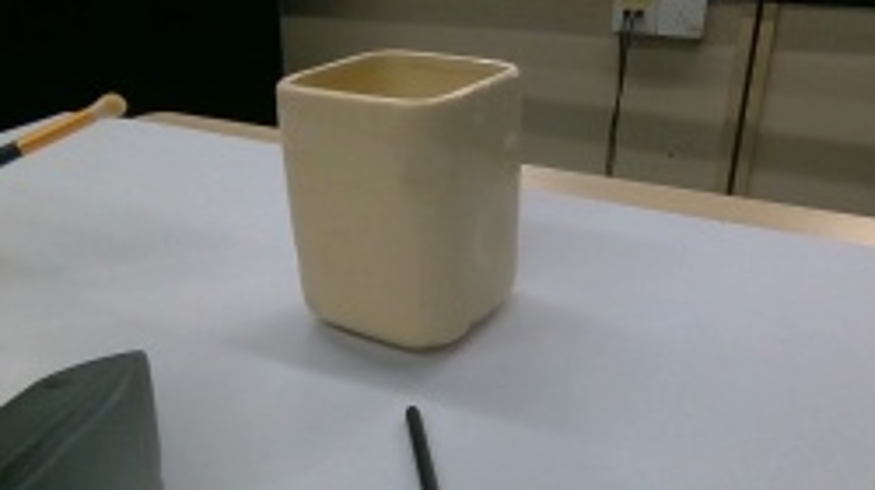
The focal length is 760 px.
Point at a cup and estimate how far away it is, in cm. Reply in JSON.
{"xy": [400, 120], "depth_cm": 27.5}
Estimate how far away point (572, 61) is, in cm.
153.5
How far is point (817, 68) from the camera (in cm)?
137.0
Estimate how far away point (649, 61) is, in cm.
147.4
